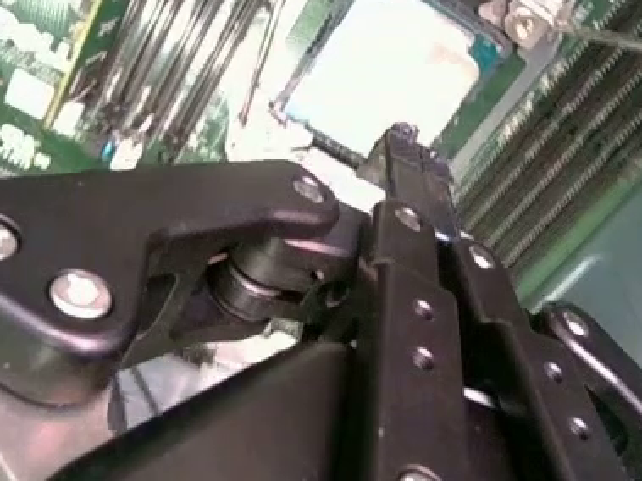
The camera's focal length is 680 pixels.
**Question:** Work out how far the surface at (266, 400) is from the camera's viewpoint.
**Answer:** 7.4 centimetres

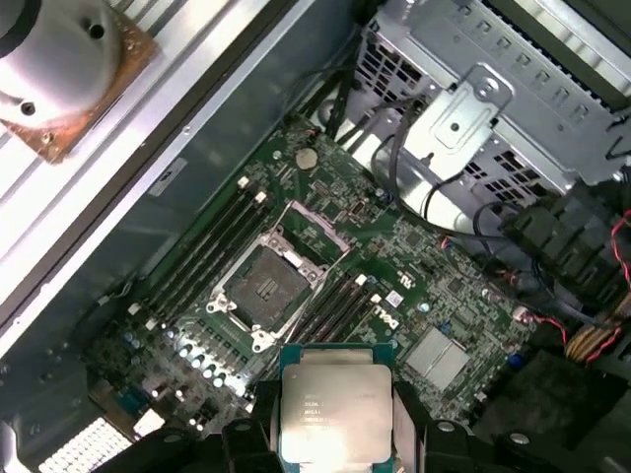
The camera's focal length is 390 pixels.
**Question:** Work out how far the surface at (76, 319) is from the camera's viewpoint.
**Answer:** 29.3 centimetres

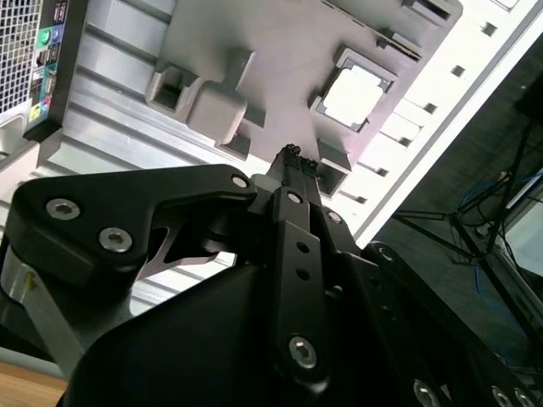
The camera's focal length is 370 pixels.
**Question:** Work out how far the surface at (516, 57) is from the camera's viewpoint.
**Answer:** 32.9 centimetres

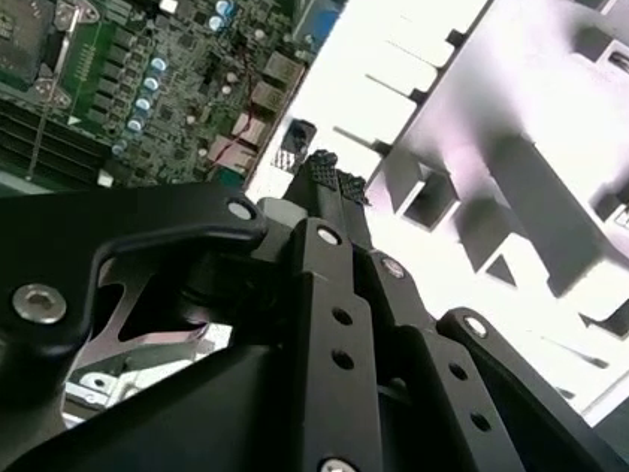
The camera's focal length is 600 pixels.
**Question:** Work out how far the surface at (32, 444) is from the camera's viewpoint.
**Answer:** 6.7 centimetres

